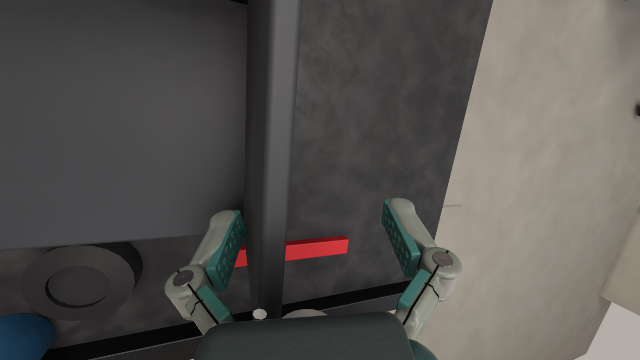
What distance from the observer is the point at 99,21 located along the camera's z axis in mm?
104

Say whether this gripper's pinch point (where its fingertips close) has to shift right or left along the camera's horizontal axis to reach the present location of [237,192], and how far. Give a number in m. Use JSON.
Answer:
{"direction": "left", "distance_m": 0.048}

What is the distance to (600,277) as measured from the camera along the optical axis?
3.189 metres

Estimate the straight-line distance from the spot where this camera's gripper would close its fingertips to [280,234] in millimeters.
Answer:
51

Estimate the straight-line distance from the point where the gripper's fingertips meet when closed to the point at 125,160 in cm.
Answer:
10.2

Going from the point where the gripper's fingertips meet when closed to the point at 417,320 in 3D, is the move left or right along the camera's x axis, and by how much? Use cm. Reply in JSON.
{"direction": "right", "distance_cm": 3.3}

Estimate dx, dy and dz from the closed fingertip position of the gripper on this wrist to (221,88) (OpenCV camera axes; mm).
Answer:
(-51, -68, 9)

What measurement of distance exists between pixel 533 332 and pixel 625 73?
117.19 inches

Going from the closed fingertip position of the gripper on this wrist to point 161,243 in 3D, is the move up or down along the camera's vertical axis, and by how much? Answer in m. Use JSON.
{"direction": "down", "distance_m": 0.067}

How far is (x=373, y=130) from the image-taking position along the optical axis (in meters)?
0.378

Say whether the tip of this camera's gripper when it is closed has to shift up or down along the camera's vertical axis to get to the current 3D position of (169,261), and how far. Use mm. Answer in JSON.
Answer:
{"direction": "down", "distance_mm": 95}

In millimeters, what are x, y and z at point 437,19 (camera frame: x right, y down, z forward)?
(184, -251, 364)

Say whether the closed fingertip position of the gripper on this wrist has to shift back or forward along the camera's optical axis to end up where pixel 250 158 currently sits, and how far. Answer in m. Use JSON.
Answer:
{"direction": "back", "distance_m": 0.018}

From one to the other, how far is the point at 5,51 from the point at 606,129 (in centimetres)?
359.6

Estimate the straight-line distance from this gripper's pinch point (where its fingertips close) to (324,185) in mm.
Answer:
255

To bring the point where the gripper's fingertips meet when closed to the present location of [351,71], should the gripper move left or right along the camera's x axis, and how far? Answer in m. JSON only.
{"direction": "right", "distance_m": 0.049}

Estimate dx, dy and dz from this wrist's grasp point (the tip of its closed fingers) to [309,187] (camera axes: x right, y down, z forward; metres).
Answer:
(-0.013, -0.006, 0.246)

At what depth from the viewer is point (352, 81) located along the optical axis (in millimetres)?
343

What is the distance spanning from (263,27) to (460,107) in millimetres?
466

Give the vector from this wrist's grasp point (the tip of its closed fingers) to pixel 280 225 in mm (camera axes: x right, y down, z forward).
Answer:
(-8, -5, -51)
